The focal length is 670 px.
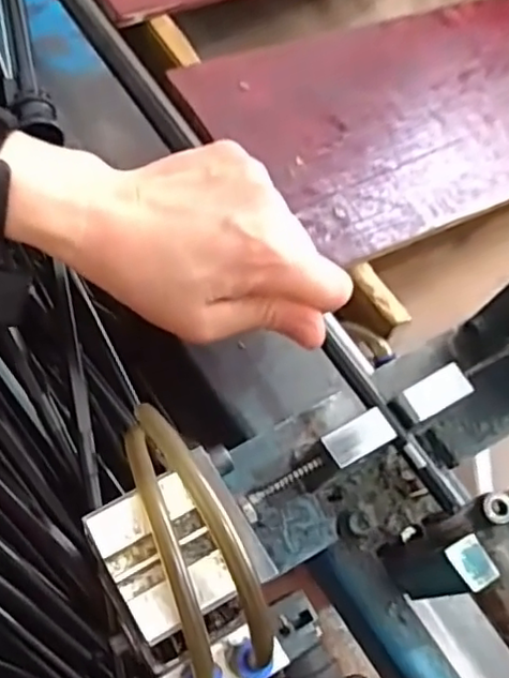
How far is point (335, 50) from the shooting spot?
498 millimetres

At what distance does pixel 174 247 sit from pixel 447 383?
0.130 meters

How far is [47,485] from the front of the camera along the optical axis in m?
0.335

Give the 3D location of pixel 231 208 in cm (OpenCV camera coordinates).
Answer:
(-1.3, -5.2, 28.9)

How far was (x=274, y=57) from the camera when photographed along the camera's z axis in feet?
1.546

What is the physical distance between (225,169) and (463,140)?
24.5cm

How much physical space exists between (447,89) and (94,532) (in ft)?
1.368

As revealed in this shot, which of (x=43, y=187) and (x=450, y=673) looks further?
(x=450, y=673)

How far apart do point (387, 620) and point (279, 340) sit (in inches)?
5.83

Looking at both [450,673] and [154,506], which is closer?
[154,506]

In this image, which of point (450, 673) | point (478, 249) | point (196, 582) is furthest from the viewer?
point (478, 249)

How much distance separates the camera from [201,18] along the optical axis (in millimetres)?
557

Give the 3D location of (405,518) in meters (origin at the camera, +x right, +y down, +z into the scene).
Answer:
(0.070, 0.090, 0.332)

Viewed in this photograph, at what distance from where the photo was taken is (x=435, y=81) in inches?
20.34

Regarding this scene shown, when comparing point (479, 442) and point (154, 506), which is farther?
point (479, 442)

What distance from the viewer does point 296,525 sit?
30.6cm

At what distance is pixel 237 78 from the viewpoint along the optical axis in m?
0.450

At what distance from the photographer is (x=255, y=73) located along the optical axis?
0.458 m

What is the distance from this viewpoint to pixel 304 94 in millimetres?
462

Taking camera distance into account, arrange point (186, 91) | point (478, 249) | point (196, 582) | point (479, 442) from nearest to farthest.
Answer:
point (196, 582), point (479, 442), point (186, 91), point (478, 249)

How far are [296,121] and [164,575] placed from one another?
0.314 m

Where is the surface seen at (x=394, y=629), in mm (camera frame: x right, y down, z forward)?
(62, 136, 309)

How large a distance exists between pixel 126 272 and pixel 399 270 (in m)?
0.270
